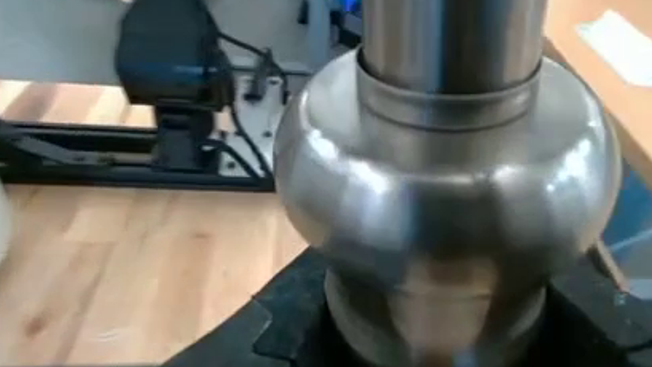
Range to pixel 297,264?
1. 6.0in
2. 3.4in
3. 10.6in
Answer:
2
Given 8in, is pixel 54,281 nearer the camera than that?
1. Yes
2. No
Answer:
2
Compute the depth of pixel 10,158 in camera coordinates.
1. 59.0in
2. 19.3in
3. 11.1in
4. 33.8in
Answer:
2
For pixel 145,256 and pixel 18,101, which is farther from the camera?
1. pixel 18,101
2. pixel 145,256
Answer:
1
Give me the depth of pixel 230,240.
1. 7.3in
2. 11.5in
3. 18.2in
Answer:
3
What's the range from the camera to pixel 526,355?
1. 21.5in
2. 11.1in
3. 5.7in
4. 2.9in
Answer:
4
